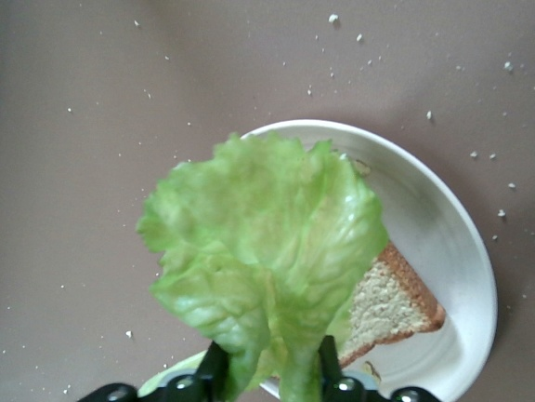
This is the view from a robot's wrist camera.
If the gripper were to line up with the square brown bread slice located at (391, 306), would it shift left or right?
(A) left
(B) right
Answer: B
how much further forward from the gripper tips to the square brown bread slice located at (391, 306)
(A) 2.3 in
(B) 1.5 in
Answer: B
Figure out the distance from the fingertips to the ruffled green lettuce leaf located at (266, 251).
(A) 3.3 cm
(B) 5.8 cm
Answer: B
